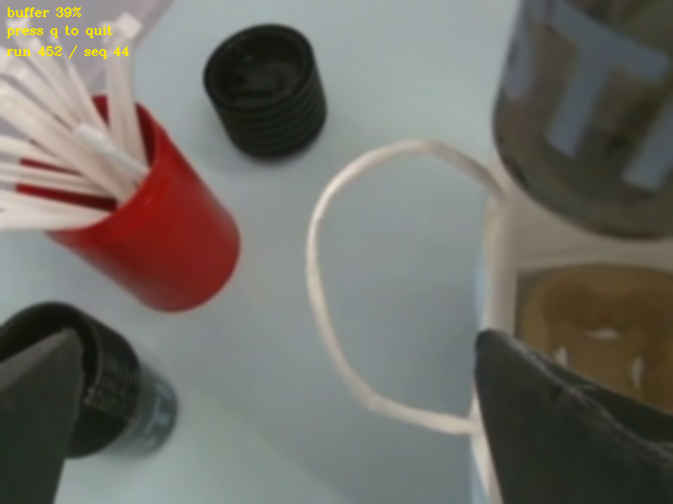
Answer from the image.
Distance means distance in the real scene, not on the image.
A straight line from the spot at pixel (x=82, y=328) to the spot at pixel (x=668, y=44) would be 0.372m long.
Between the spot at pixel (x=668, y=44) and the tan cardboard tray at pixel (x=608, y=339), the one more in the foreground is the spot at pixel (x=668, y=44).
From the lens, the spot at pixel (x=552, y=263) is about 0.461m away.
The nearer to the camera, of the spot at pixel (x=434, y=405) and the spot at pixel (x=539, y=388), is the spot at pixel (x=539, y=388).
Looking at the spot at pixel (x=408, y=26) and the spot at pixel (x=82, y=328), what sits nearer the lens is the spot at pixel (x=82, y=328).
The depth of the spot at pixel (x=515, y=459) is 0.127m.
